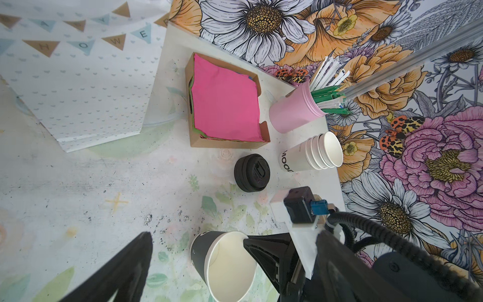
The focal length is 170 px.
Query: Does the part of the gift bag at (x=78, y=78) lie within pixel columns width / 2 to width?
Result: No.
Query: Laying a cloth over one half of the frame, left or right, which half leaves the part of the gift bag at (x=78, y=78) uncovered?
Result: Right.
